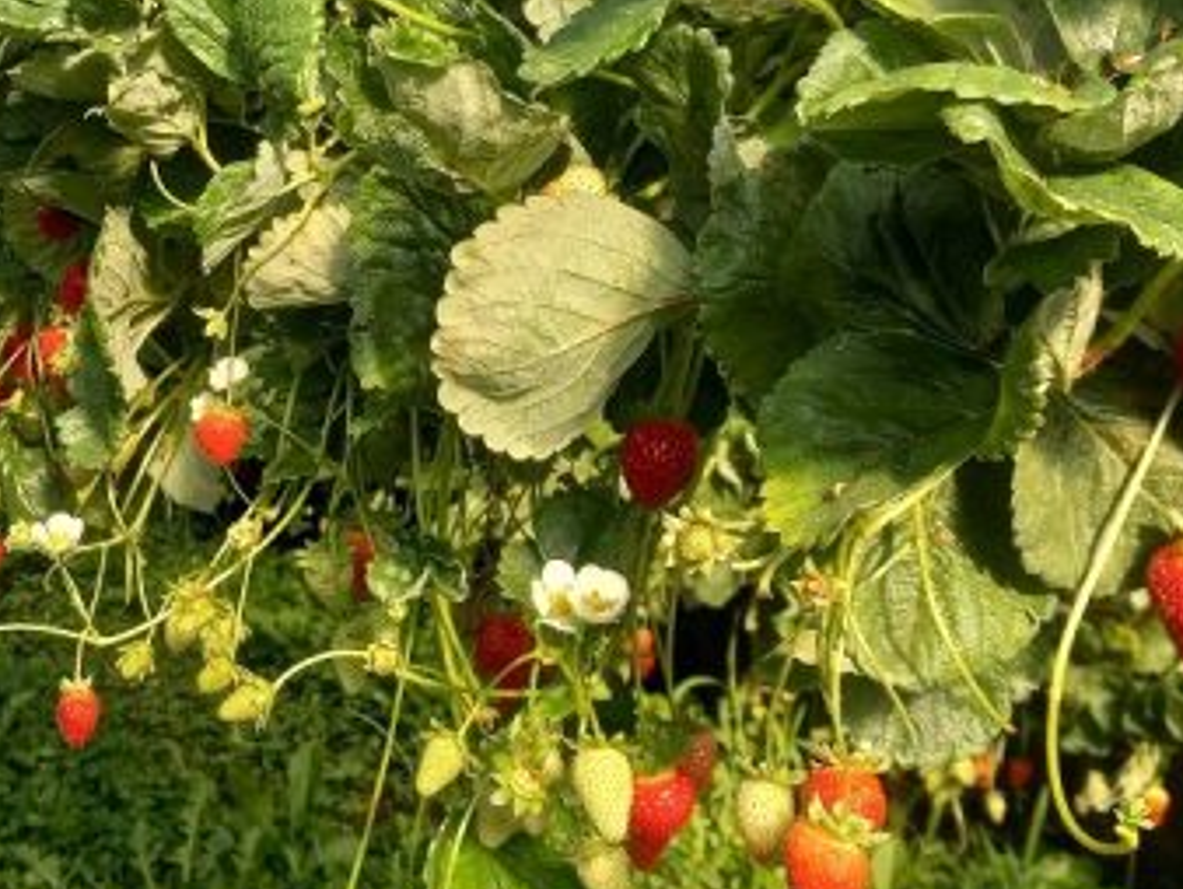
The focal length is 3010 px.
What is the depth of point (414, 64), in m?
0.90
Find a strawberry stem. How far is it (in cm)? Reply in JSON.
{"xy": [1076, 628], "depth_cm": 82.5}
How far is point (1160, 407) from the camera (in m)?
0.85
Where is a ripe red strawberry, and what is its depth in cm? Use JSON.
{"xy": [659, 817], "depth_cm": 98.9}
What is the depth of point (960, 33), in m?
0.76
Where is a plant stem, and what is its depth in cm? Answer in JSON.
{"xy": [355, 869], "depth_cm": 104.7}
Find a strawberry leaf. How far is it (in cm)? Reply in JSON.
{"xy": [551, 316], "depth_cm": 88.7}
